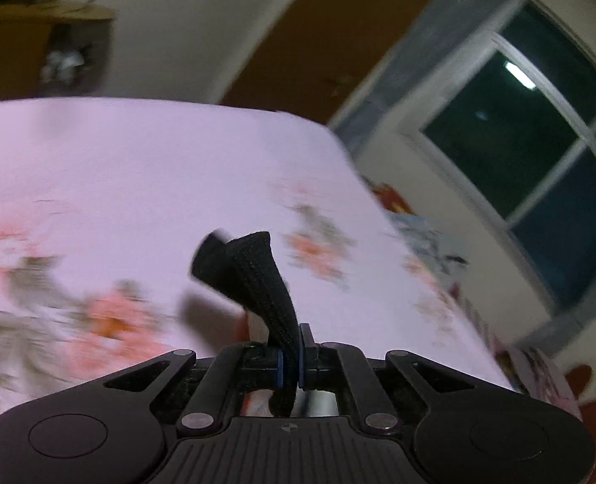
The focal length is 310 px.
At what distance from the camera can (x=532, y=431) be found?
45mm

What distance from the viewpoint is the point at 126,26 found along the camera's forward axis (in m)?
1.238

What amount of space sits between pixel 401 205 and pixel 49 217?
160.7 centimetres

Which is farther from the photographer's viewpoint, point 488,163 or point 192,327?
point 488,163

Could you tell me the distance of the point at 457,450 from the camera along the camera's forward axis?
0.149ft

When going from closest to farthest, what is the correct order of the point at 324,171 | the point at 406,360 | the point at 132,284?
the point at 406,360 < the point at 132,284 < the point at 324,171

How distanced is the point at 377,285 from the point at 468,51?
74.75 inches

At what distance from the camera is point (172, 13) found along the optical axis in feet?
4.550

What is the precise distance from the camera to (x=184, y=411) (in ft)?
0.201

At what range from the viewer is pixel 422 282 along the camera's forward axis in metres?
0.468

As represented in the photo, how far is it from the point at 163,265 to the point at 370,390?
152 millimetres

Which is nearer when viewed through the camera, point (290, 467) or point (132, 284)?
point (290, 467)

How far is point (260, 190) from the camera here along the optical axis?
1.037ft

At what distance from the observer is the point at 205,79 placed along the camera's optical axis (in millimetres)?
2068

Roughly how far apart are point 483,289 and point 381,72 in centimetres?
144.5

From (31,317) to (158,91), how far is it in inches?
86.69

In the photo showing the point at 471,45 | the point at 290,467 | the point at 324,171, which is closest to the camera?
the point at 290,467

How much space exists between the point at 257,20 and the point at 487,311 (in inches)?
100.99

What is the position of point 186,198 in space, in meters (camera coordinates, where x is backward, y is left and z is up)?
(-0.236, 0.088, 0.035)

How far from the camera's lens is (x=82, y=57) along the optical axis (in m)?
1.123

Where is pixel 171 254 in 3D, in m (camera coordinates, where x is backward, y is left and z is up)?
(-0.192, 0.082, -0.008)

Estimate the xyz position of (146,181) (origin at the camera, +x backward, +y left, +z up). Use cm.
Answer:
(-21.6, 11.5, 4.7)

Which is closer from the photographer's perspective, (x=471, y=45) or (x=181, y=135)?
(x=181, y=135)
